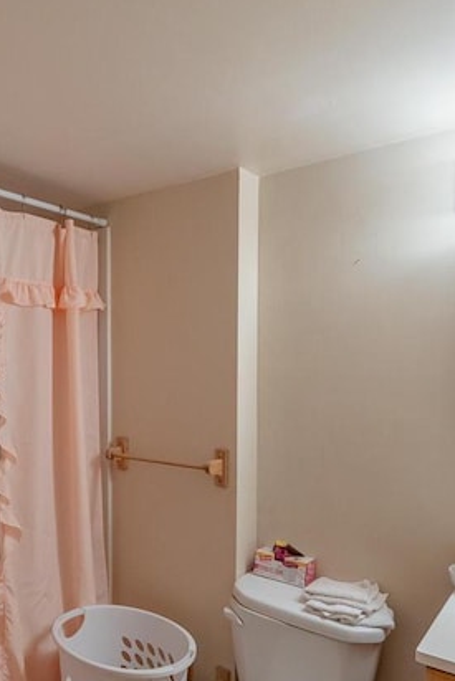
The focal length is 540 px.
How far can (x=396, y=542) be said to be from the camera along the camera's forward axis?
1.71 meters

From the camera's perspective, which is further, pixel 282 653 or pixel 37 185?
pixel 37 185

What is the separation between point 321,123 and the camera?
1.68 m

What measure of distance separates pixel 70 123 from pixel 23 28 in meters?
0.42

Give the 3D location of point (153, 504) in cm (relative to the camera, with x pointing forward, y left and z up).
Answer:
(205, 31, -67)

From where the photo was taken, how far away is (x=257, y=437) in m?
1.97

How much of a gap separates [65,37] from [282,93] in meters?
0.56

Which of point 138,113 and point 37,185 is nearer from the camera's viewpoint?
point 138,113

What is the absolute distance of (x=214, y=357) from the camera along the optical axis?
194 centimetres

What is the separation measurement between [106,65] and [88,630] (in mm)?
1790

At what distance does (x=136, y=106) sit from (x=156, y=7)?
1.26 ft

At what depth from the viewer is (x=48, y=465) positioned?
1866 mm

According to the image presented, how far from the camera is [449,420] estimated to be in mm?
1689

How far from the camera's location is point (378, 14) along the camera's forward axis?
3.97ft

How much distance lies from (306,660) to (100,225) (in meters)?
1.73

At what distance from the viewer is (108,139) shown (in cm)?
168

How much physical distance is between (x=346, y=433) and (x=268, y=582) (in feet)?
1.82

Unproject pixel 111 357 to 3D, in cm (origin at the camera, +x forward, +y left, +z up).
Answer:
(221, 50, -9)

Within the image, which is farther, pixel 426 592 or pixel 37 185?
pixel 37 185

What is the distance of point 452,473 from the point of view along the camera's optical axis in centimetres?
166

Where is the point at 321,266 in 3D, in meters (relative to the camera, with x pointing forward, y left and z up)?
(1.92, -0.29, 0.22)
